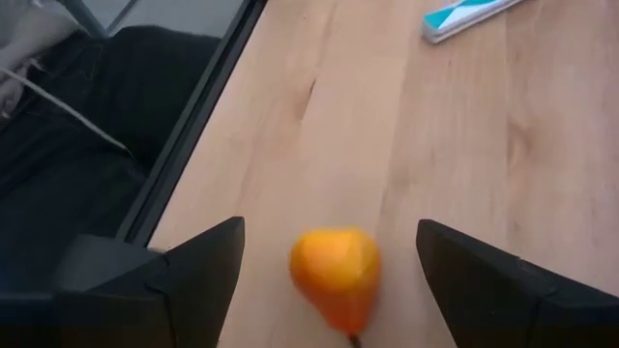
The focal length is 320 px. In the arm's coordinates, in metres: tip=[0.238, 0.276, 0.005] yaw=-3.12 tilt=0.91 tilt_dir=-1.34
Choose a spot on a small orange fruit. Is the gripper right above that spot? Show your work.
Small orange fruit: pixel (336, 271)
Spot straight below the gripper: (336, 229)
Gap right in the image ≈ 0.000 m
Gap up in the image ≈ -0.014 m
Image right, in the arm's axes = (cos(yaw), sin(yaw)) = (cos(-3.12), sin(-3.12)) = (-1.000, -0.022)
Image up, in the arm's axes = (-sin(yaw), cos(yaw)) = (0.022, -1.000)
Move = gap right × image right + gap up × image up = 0.000 × (-1.000, -0.022) + (-0.014) × (0.022, -1.000) = (0.000, 0.014) m
New position = tip + move = (0.238, 0.276) + (0.000, 0.014) = (0.238, 0.290) m
Distance to move = √(0.000² + 0.014²) = 0.014 m
Lined up (within 0.02 m)? 0.014 < 0.02, so yes
